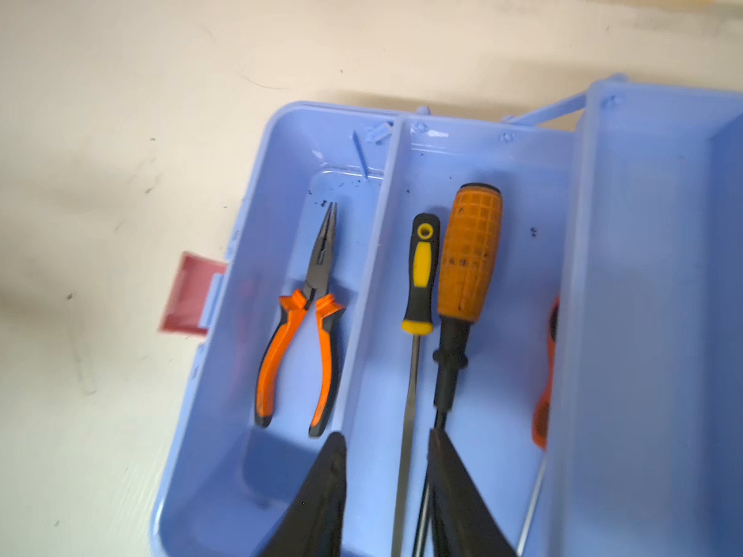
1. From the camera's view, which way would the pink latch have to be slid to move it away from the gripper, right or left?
left
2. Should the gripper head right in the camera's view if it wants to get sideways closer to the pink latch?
no
